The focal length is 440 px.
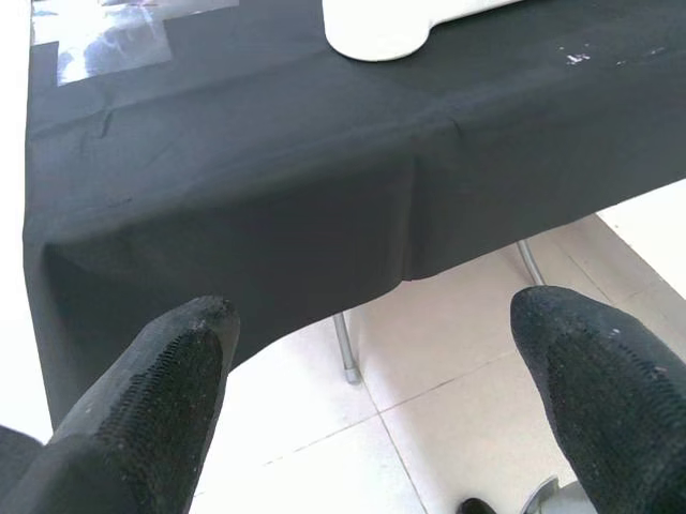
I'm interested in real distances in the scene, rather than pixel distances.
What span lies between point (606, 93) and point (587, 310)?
30.7cm

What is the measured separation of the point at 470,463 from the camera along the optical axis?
0.808m

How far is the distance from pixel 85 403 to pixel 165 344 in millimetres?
15

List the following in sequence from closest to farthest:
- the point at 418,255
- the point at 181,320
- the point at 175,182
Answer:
1. the point at 181,320
2. the point at 175,182
3. the point at 418,255

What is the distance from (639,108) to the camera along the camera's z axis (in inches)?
13.29

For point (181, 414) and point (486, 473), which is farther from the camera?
point (486, 473)

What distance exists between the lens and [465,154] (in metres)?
0.310

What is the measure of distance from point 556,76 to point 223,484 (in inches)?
32.03

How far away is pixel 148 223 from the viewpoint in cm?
25.7

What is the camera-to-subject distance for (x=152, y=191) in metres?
0.258

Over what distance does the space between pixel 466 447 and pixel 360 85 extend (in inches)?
29.17

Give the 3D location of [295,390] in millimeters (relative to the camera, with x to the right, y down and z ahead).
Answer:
(-106, 267, 898)

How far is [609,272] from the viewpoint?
41.37 inches

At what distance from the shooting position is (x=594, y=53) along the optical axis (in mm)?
317

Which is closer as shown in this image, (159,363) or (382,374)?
(159,363)

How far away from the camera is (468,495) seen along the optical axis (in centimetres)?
77.7

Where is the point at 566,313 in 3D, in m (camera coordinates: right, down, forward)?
(0.042, 0.010, 0.082)

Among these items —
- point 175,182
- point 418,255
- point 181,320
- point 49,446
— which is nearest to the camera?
point 49,446

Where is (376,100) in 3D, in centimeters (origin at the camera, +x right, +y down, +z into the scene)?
(2.0, -10.9, 29.3)

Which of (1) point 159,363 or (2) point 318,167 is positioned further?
(2) point 318,167

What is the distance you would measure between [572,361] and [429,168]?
0.806 feet

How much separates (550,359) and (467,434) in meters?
0.843

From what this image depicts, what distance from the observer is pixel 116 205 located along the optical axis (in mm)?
253
